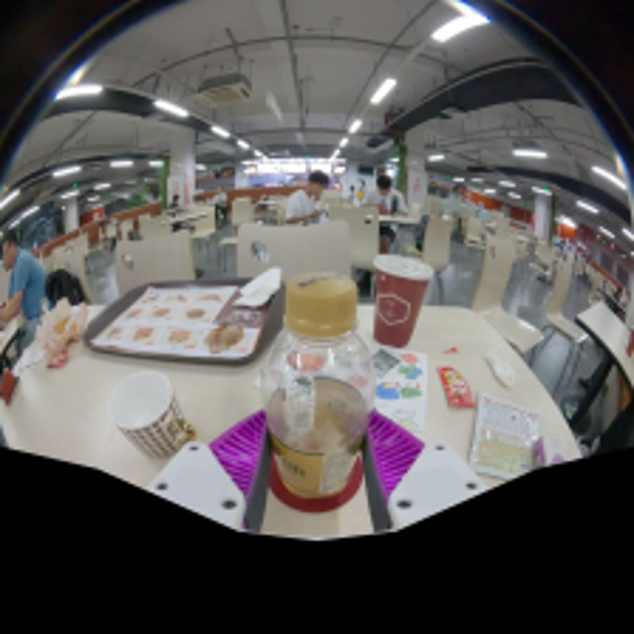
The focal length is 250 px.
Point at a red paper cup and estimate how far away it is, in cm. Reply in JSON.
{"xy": [400, 298], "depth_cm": 32.7}
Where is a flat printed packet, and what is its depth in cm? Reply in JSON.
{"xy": [505, 434], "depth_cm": 20.3}
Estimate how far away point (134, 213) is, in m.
4.830
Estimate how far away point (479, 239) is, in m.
4.014
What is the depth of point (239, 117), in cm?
451.6
